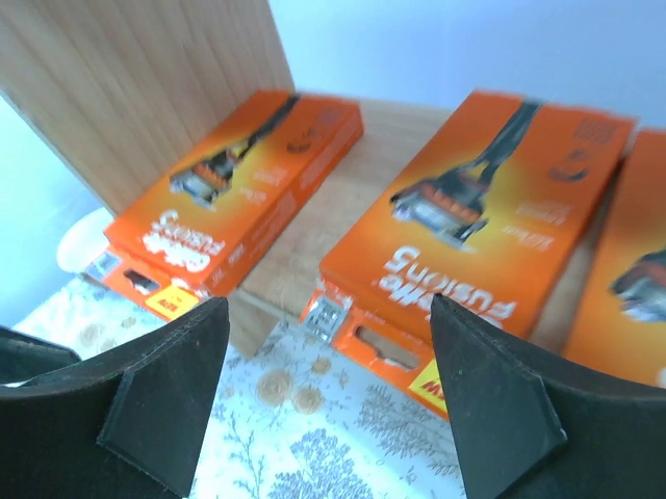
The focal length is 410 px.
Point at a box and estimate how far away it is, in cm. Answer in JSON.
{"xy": [188, 241], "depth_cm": 24.8}
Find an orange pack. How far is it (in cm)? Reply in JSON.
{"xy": [618, 333], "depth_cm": 16.0}
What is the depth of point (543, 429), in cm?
7.0
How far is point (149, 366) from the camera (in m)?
0.086
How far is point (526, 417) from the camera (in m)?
0.076
